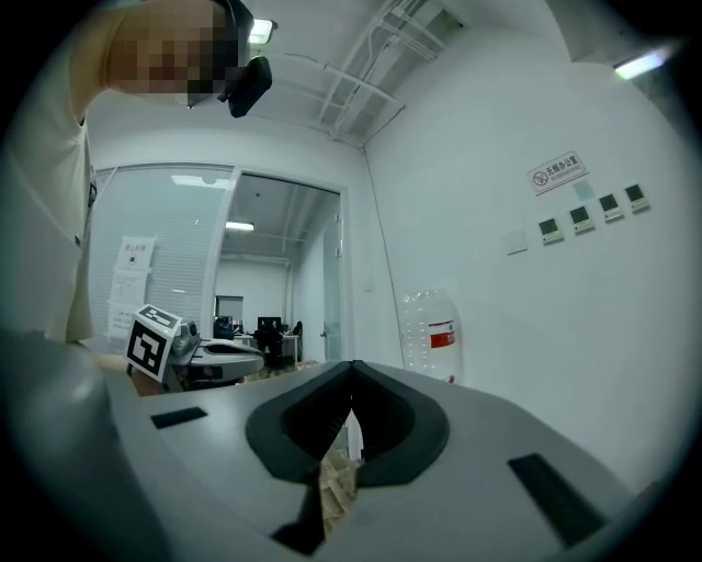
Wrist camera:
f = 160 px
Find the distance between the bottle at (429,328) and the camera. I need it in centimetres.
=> I'd say 63.7 cm.
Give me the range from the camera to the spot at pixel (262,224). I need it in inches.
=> Roughly 141.6 in from the viewpoint.
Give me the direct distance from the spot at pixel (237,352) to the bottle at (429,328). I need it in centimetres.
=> I get 65.6 cm.
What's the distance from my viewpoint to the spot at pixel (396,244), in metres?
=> Approximately 1.163 m.
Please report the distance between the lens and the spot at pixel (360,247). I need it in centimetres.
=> It's 138.7 cm away.
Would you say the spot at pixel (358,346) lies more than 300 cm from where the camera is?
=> no
